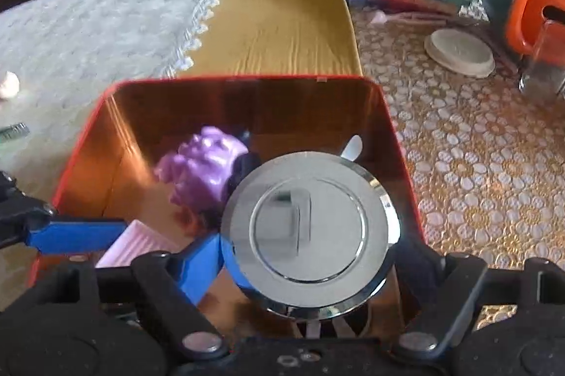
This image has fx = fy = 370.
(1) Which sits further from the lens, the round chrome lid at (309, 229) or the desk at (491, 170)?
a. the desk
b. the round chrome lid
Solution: a.
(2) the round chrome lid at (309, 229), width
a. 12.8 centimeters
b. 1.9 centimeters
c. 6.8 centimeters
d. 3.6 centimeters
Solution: c.
